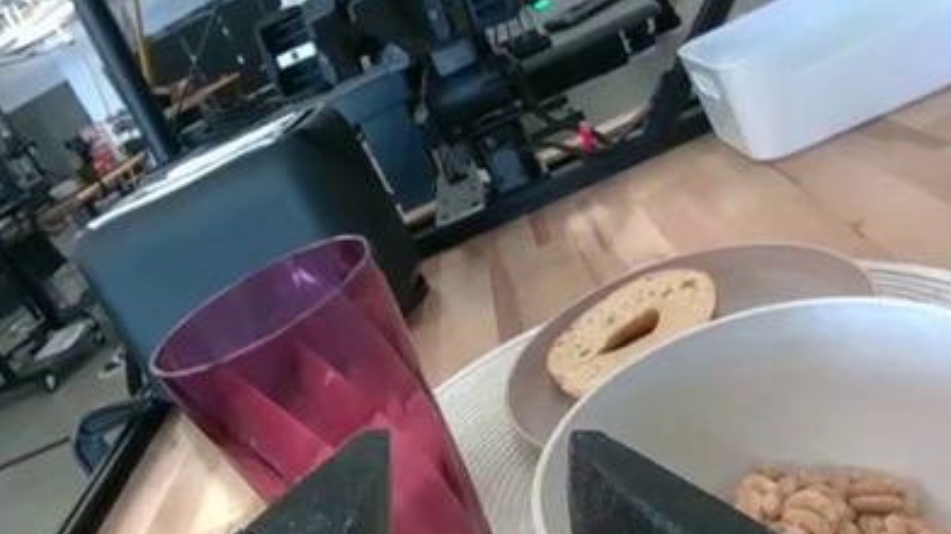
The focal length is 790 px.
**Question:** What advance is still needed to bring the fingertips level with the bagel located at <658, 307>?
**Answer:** Close to 311 millimeters.

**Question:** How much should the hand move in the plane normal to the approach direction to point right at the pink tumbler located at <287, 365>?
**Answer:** In the gripper frame, pointing the fingers straight at the pink tumbler located at <287, 365> calls for a shift of 50 millimeters to the left and 42 millimeters down.

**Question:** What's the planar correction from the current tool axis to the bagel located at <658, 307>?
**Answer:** To center the bagel located at <658, 307> on the tool axis, the gripper moves 124 millimeters to the right and 81 millimeters down.

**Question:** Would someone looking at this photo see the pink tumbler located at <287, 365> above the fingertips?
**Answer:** Yes.

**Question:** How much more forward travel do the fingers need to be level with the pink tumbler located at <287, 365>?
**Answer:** 134 millimeters ahead.

